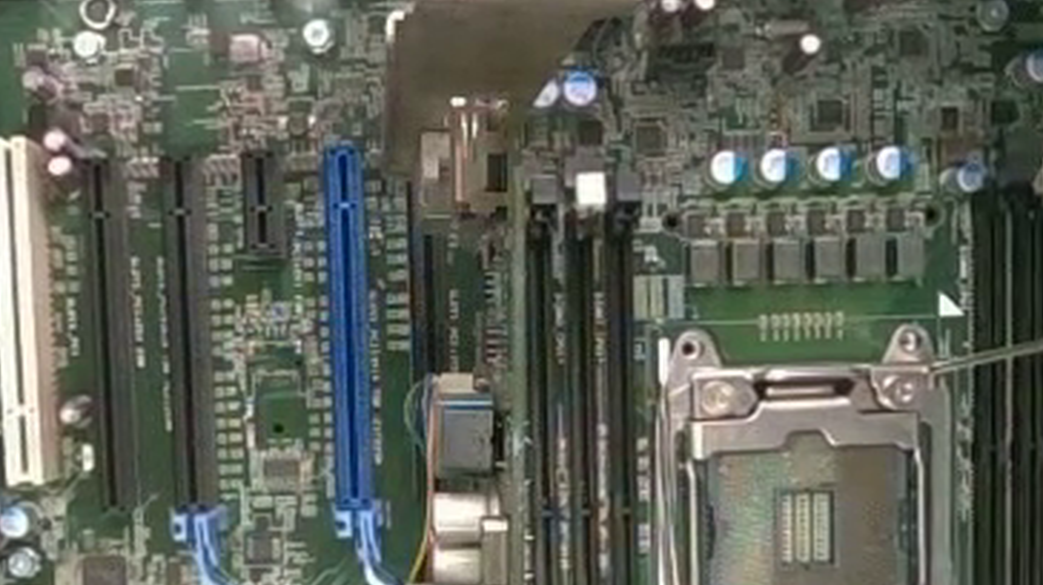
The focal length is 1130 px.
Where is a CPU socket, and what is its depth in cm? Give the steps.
Location: (800, 480)
Endpoints: (654, 530), (946, 522)
Size in pixels = √((946 - 654)² + (530 - 522)²) = 292 px
True size ≈ 7.6 cm
Distance = focal length · true size / size in pixels = 1130 · 7.6 / 292 = 29.4 cm
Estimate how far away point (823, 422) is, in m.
0.287
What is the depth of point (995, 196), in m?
0.282
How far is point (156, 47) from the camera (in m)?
0.287
